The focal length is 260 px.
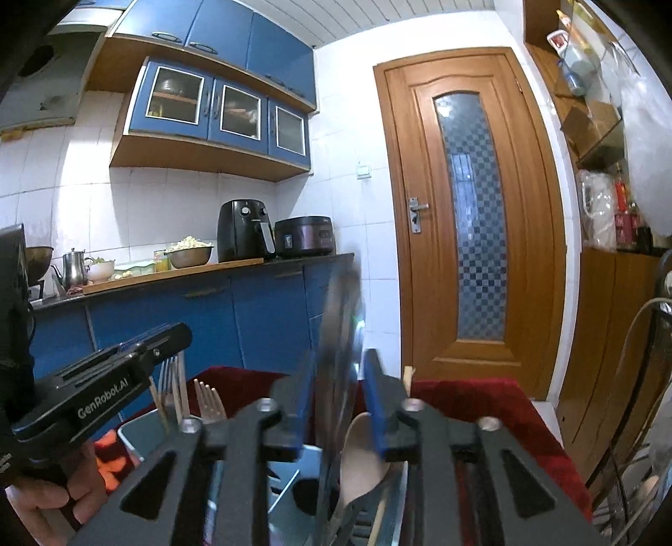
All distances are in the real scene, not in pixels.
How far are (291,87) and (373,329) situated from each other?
4.863 feet

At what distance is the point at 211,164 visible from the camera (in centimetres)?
104.8

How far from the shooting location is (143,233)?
34.88 inches

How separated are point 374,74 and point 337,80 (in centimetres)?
25.9

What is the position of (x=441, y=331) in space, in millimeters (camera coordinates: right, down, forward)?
(530, 200, 1226)

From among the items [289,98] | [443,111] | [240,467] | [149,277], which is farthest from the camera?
[289,98]

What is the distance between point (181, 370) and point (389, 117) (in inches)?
56.86

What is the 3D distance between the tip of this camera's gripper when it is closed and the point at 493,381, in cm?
33.3

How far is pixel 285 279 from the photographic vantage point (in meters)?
1.00

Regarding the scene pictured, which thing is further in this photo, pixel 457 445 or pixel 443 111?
pixel 443 111

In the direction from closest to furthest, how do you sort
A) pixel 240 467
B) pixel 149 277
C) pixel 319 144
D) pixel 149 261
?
pixel 240 467 → pixel 149 277 → pixel 149 261 → pixel 319 144

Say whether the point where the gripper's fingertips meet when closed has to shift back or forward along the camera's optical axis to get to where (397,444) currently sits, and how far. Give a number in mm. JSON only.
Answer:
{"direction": "back", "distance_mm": 62}

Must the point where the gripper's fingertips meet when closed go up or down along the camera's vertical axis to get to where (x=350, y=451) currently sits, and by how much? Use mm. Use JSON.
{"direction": "down", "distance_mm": 40}

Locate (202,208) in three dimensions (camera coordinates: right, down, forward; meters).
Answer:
(-0.690, -0.430, 1.147)

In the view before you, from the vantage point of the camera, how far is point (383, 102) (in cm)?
112.8

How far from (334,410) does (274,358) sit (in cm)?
89.4

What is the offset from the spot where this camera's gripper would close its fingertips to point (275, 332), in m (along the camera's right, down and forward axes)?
(-0.235, 0.116, 0.825)

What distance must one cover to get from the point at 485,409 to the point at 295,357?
881 millimetres

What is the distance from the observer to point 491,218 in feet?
3.31

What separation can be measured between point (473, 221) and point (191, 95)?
1.39m

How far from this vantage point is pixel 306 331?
1.12 m

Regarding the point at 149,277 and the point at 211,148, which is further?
the point at 211,148

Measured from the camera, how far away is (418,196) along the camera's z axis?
45.84 inches

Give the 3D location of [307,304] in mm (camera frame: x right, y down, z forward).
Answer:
(-129, 56, 1117)

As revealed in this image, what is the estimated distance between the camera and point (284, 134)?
47.60 inches

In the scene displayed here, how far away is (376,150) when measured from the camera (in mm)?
1220

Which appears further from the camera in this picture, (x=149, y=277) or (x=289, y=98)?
(x=289, y=98)
